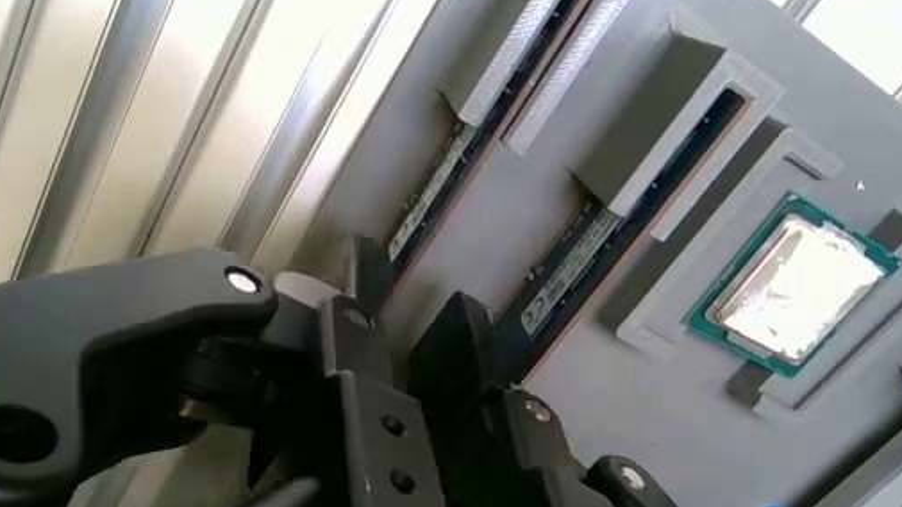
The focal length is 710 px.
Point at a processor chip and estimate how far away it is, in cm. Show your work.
Position in the image: (804, 270)
Opposite edges: (742, 352), (845, 227)
Span in the image = √((845 − 742)² + (352 − 227)²) = 162 px
Physical span ≈ 3.6 cm
Distance from the camera = focal length × physical span ÷ span in the image = 710 × 3.6 ÷ 162 = 15.8 cm
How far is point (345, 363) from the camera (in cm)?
10.7
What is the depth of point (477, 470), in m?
0.120
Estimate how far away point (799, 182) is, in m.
0.154
